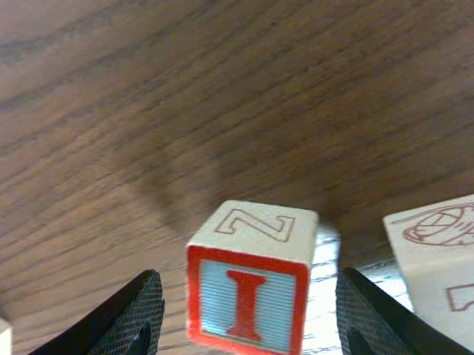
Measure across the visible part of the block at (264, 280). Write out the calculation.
True size ≈ 2.9 cm
Opposite edges: (188, 270), (307, 286)
Apparent size = sqrt((307 - 188)^2 + (286 - 270)^2) = 120 px
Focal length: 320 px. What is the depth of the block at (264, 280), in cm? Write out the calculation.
Depth = focal length * true size / apparent size = 320 * 2.9 / 120 = 7.7 cm
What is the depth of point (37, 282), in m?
0.140
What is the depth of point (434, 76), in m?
0.079
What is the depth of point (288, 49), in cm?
8.6
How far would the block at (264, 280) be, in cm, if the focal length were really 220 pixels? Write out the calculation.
Depth = focal length * true size / apparent size = 220 * 2.9 / 120 = 5.3 cm
